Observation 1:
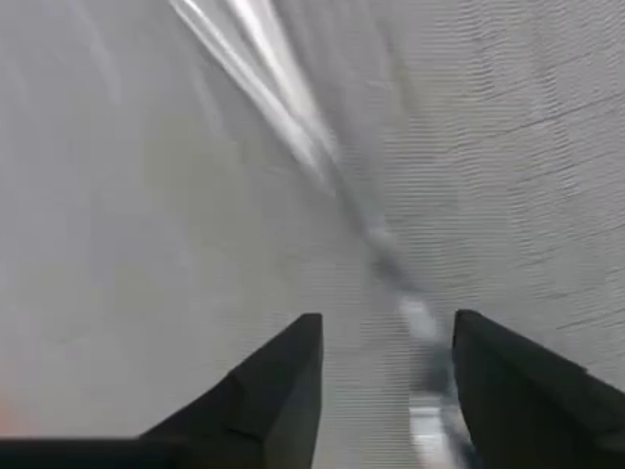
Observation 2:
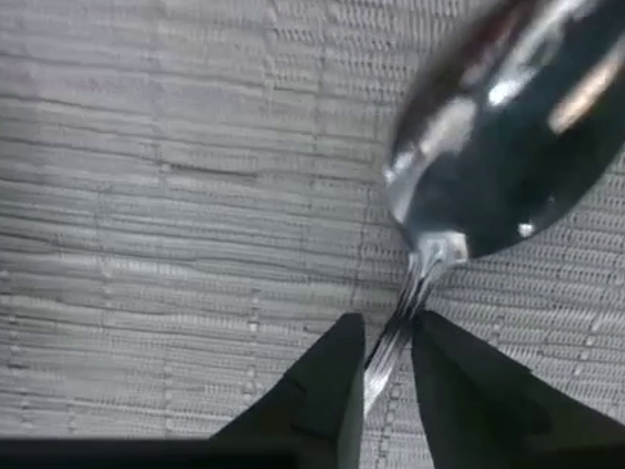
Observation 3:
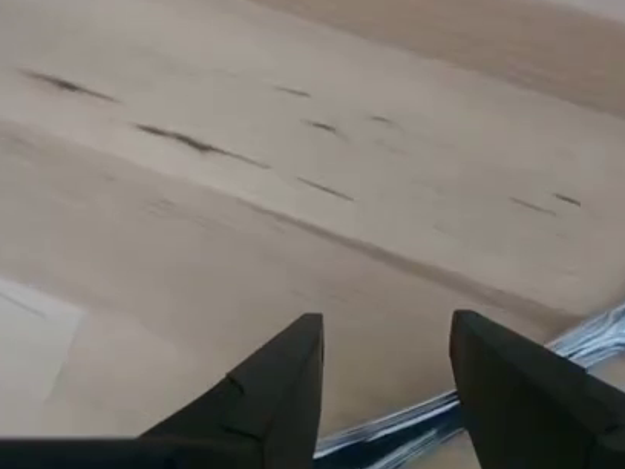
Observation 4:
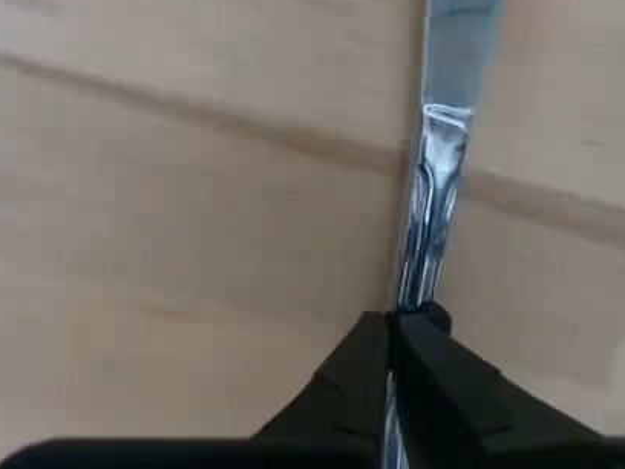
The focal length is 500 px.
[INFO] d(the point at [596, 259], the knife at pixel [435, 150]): 4.7cm.
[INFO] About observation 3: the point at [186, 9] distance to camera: 15.5cm.
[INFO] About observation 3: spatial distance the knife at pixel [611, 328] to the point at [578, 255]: 2.1cm.
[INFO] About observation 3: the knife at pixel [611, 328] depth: 12.9cm.
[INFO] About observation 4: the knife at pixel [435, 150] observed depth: 10.5cm.
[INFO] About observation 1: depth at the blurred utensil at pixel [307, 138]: 12.6cm.
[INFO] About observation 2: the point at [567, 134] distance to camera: 9.1cm.
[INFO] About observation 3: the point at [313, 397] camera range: 8.6cm.
